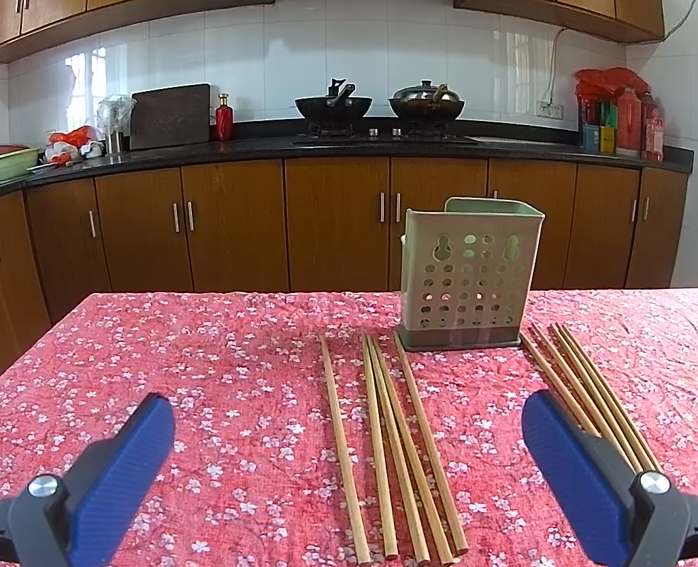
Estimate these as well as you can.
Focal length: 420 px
camera to the red floral tablecloth at (215, 381) distance pls
[1] 18 cm [2] 9 cm [3] 36 cm
[3]
Estimate how far from the lens the pale green perforated utensil holder at (466, 272) is.
[1] 82 cm [2] 38 cm
[2]
How far off is pixel (281, 49) from whoever took this picture?
[1] 316 cm [2] 52 cm [3] 95 cm [4] 173 cm
[4]
